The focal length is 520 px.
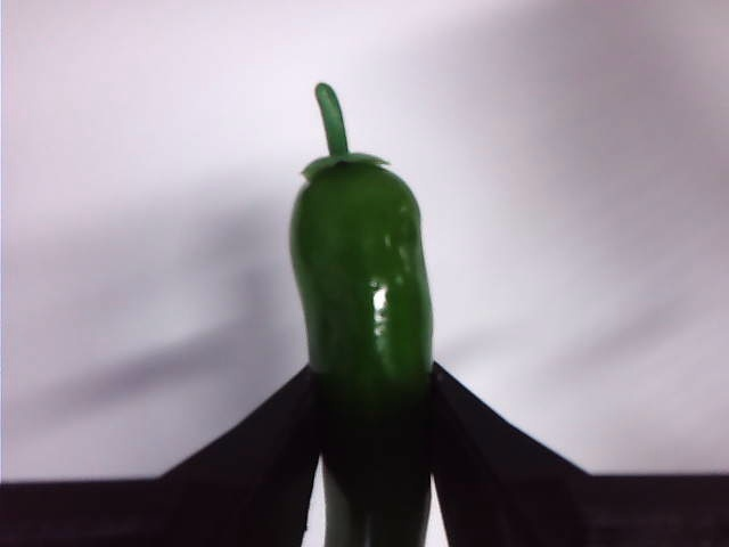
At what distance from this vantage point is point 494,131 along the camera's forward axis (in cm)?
25.9

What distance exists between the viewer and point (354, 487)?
0.369 feet

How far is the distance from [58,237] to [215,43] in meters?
0.115

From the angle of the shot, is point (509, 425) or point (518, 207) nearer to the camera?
point (509, 425)

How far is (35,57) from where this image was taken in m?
0.232

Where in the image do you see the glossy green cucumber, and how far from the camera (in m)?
(366, 275), 0.103 m

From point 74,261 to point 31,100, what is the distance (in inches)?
3.00

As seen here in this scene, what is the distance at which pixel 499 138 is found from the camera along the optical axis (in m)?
0.259

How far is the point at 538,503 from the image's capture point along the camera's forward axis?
0.081 m

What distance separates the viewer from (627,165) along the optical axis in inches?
10.44

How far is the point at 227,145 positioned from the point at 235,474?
18.9cm

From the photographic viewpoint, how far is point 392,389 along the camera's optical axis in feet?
0.356

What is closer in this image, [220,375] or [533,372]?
[220,375]

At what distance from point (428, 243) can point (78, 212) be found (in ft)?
0.511

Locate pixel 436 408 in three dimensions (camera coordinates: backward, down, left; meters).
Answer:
(-0.114, 0.030, -0.014)

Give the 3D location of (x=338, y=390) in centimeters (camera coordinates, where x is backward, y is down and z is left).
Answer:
(-11.0, 2.5, 0.7)

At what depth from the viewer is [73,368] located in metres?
0.212

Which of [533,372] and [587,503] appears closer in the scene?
[587,503]
